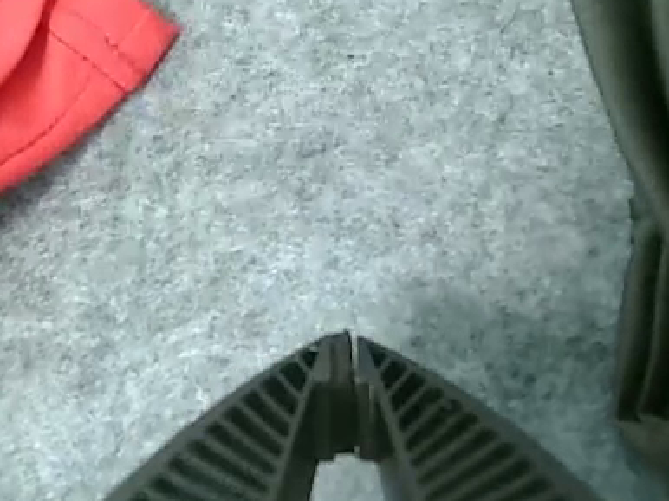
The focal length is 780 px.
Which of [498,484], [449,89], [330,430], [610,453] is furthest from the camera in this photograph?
[449,89]

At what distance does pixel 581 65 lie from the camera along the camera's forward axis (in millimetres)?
163

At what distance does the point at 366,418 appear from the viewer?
4.81 inches

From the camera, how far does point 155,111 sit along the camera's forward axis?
7.10 inches

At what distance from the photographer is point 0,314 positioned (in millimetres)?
176

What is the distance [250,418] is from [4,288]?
9.1 cm

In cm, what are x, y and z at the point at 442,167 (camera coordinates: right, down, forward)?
(2.3, -1.8, 16.4)

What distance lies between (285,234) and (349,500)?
0.181 ft

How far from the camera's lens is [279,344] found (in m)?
0.16

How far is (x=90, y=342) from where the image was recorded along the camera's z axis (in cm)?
17.0

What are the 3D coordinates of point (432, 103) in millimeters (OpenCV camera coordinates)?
(21, -32, 168)

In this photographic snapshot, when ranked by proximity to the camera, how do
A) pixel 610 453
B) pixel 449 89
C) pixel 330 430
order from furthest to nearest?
pixel 449 89 → pixel 610 453 → pixel 330 430

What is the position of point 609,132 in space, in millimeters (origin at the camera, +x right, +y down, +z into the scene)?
(57, -25, 159)

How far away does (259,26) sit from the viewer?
180 mm

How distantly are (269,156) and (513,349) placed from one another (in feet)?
0.22

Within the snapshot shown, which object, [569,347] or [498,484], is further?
[569,347]

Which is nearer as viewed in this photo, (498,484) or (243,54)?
(498,484)

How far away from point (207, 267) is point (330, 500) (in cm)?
5.4

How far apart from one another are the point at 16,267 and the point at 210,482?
0.10m

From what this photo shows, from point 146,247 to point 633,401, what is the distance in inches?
4.13

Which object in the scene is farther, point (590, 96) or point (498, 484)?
point (590, 96)

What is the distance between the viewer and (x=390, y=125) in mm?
169

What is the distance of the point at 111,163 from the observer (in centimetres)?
17.9
